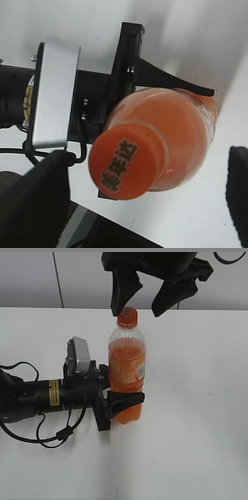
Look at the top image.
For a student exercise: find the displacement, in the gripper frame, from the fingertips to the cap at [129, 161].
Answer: left: 0.8 cm, up: 0.5 cm, forward: 0.1 cm
